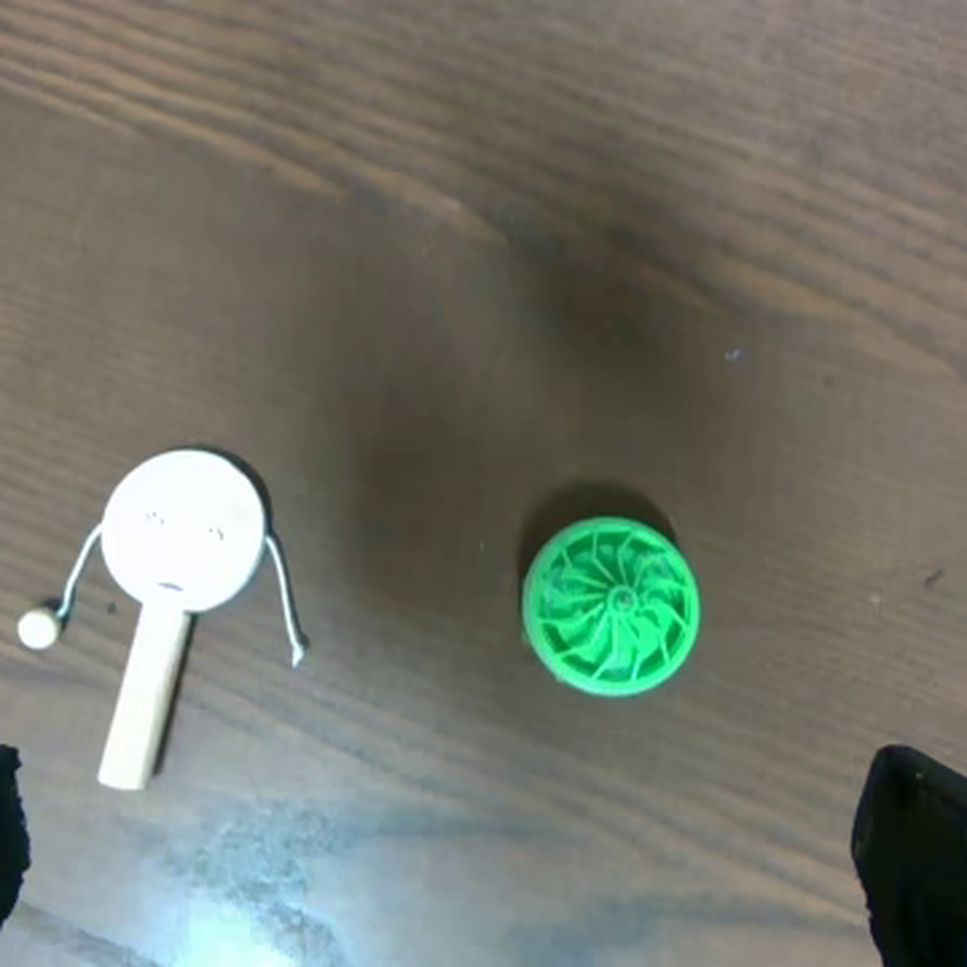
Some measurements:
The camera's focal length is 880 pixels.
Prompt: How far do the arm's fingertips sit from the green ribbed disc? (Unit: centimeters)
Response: 16.7 centimetres

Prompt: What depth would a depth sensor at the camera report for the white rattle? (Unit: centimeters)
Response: 27.1 centimetres

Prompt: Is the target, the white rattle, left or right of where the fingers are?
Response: left

